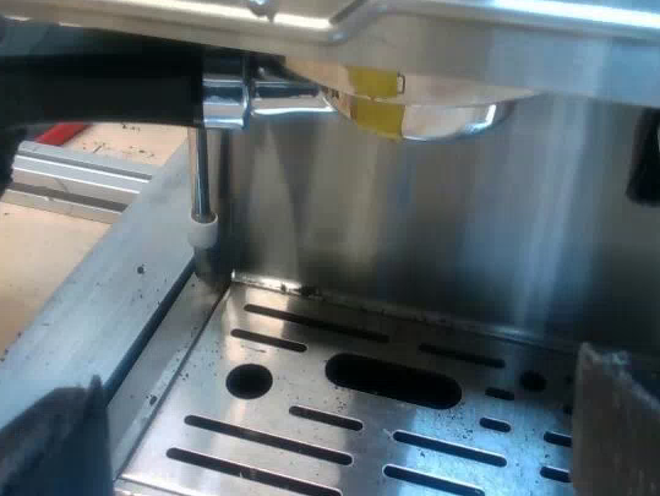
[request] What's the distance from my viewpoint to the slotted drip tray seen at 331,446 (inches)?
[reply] 11.0 inches
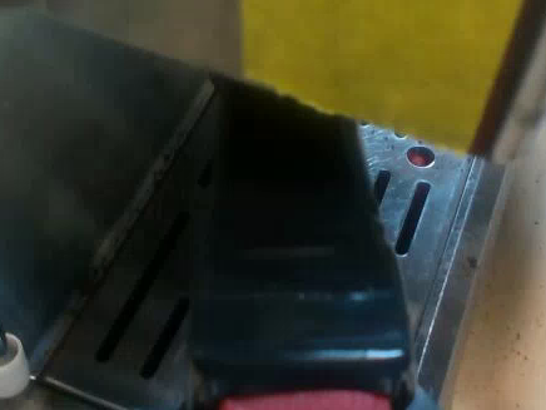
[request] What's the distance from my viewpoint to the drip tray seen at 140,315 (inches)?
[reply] 10.1 inches
